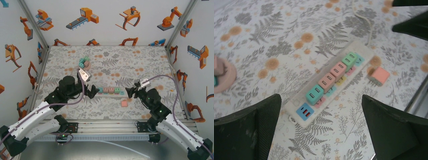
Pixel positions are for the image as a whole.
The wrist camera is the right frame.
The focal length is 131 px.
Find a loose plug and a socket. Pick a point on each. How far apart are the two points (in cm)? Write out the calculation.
Loose plug: pixel (378, 76), depth: about 37.1 cm
Socket: pixel (361, 50), depth: about 39.6 cm
Offset in the image plane: about 8.7 cm
Depth offset = 39.6 - 37.1 = 2.5 cm
Total distance = sqrt(offset in the image plane^2 + depth offset^2) = sqrt(8.7^2 + 2.5^2) = 9.1 cm
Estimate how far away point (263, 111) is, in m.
0.105
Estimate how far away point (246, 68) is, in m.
0.400
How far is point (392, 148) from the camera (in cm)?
8.3
